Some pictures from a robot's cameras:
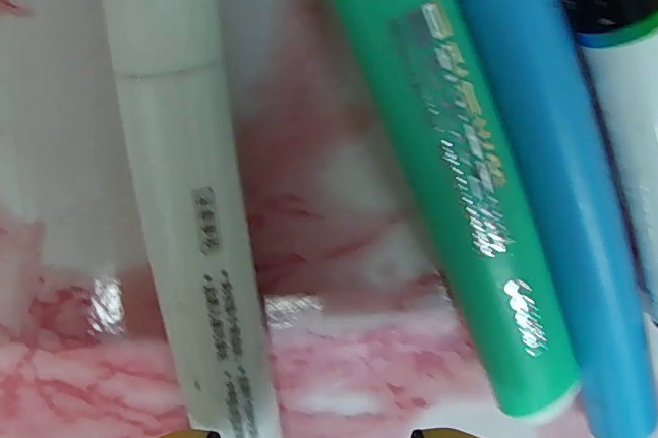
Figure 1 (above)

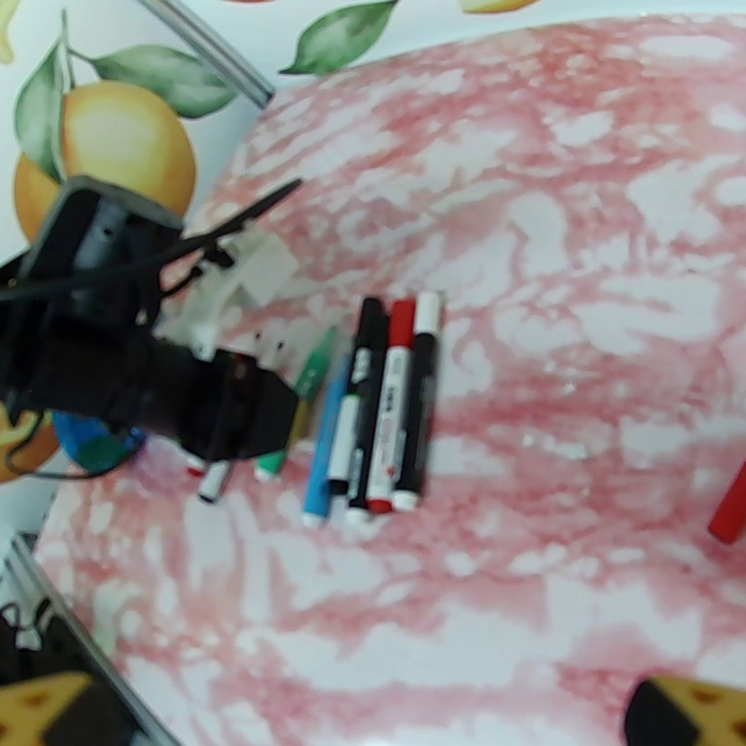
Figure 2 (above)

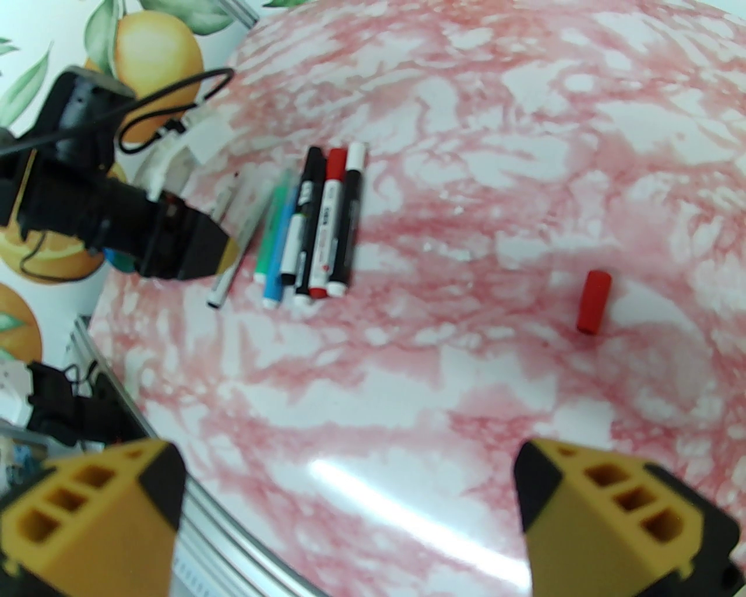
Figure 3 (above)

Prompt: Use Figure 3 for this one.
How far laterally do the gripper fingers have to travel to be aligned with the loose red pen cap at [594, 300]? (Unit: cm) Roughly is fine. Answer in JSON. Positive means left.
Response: {"left_cm": -15}

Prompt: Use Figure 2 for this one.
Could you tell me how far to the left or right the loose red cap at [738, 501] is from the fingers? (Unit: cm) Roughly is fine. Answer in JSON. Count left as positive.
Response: {"left_cm": -16}

